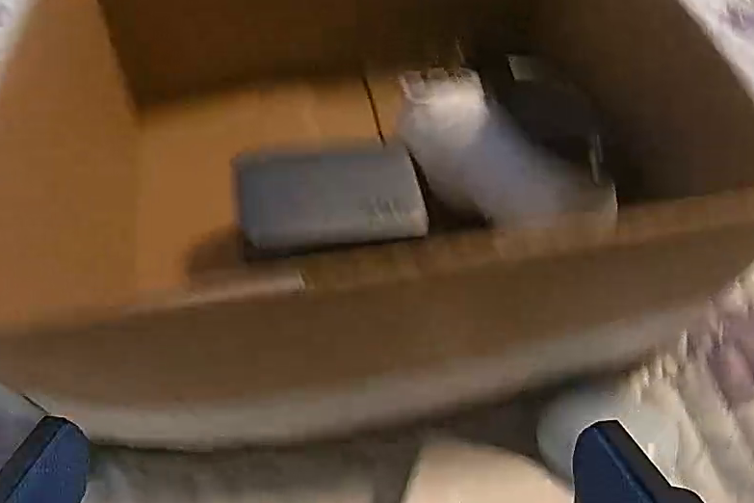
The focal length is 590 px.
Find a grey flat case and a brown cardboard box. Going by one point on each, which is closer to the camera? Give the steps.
Grey flat case: at (327, 203), depth ≈ 19.5 cm
Brown cardboard box: at (178, 136), depth ≈ 26.1 cm
Comparison: 19.5 < 26.1
Answer: grey flat case
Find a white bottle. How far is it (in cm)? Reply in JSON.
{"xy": [495, 165], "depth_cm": 18.0}
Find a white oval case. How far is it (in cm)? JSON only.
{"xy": [654, 429], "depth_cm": 15.6}
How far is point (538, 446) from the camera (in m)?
0.17
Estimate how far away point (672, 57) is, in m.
0.16
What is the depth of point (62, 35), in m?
0.18
